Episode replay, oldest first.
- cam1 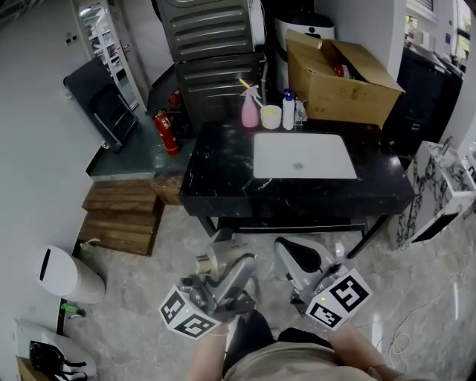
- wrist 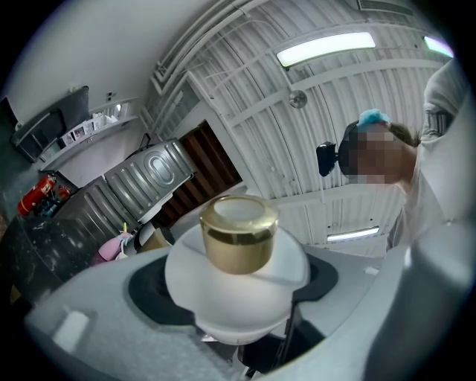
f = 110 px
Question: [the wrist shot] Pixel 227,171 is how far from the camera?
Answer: 2.10 meters

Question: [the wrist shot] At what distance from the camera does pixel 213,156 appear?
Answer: 1.99 meters

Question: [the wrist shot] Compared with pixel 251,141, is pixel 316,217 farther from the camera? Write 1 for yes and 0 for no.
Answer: 1

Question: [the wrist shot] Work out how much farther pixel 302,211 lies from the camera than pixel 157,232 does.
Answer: 1.26 meters

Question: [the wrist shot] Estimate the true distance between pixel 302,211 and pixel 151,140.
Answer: 3.98 meters

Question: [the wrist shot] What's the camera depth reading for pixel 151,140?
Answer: 2.27 meters

